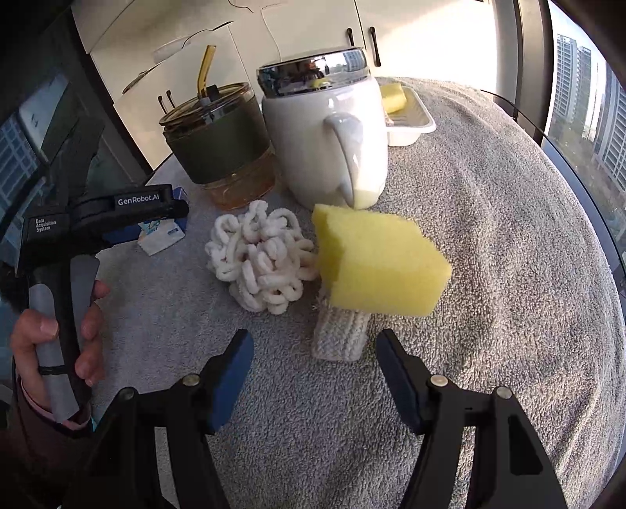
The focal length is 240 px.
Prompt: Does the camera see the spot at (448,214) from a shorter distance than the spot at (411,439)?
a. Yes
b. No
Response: b. No

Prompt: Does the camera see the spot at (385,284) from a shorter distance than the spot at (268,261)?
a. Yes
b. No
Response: a. Yes

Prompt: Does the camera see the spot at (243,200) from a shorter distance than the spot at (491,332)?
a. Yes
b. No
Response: b. No

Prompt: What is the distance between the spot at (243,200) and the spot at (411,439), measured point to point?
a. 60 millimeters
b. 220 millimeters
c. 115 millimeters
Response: b. 220 millimeters

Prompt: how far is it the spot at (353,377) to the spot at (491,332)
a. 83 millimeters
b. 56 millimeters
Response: a. 83 millimeters

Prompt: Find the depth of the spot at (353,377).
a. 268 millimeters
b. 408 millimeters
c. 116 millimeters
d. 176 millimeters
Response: c. 116 millimeters

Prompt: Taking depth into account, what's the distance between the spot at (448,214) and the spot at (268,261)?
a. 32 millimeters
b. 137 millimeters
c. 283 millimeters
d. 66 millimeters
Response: b. 137 millimeters

